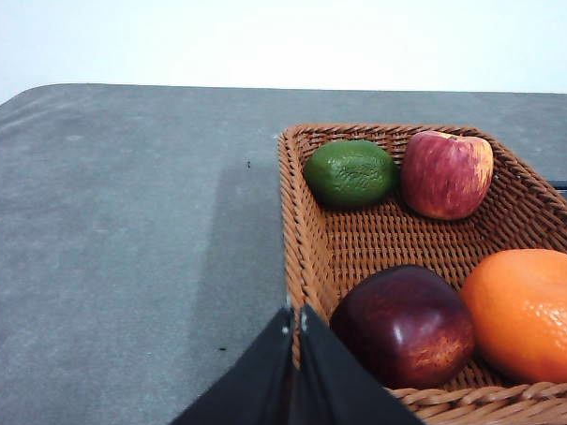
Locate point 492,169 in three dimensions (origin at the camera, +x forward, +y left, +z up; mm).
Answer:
(336, -167, 34)

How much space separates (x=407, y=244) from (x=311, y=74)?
0.46m

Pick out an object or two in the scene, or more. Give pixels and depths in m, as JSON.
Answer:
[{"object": "orange", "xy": [531, 314], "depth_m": 0.199}, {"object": "red-yellow apple", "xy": [446, 174], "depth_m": 0.324}, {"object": "dark red apple", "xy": [405, 326], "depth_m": 0.189}]

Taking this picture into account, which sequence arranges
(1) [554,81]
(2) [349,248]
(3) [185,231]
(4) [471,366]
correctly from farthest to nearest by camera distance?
(1) [554,81], (3) [185,231], (2) [349,248], (4) [471,366]

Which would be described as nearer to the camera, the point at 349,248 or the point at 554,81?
the point at 349,248

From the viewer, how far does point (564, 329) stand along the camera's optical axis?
0.19 meters

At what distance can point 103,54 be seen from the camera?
68.8cm

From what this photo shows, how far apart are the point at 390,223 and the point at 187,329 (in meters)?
0.18

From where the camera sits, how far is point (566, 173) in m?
0.47

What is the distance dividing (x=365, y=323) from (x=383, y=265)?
11.9 cm

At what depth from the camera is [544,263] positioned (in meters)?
0.22

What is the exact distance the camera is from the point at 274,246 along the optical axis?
1.141 ft

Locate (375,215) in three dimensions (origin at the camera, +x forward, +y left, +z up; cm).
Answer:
(36.7, -8.0, -0.3)

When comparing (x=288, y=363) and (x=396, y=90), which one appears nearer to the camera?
(x=288, y=363)

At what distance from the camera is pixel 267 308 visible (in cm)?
29.0

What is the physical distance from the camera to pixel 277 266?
0.33 meters

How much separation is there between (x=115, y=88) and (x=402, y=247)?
0.56 metres

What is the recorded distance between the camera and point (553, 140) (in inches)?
21.64
